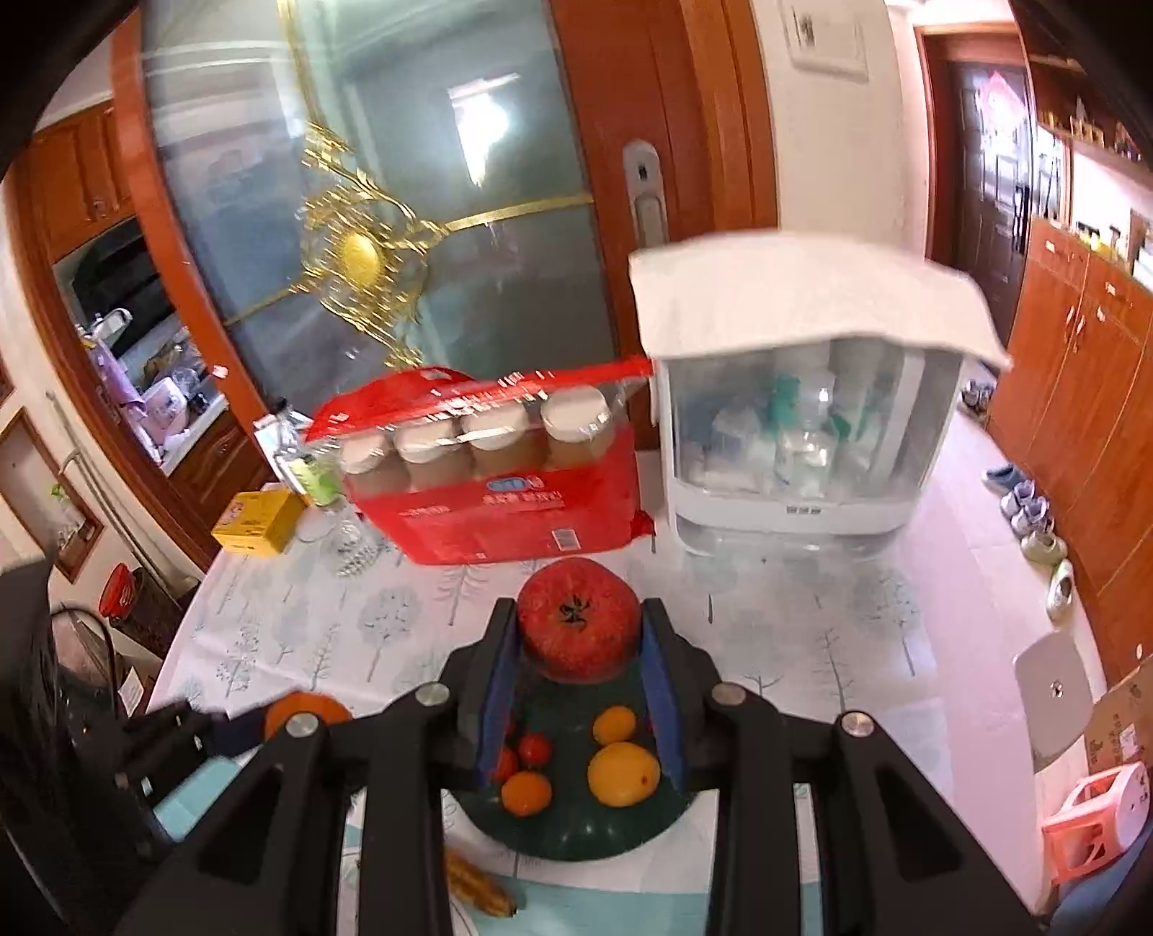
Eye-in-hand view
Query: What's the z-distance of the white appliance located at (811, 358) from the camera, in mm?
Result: About 284 millimetres
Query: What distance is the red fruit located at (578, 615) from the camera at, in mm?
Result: About 108 millimetres
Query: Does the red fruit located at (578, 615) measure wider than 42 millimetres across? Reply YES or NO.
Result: NO
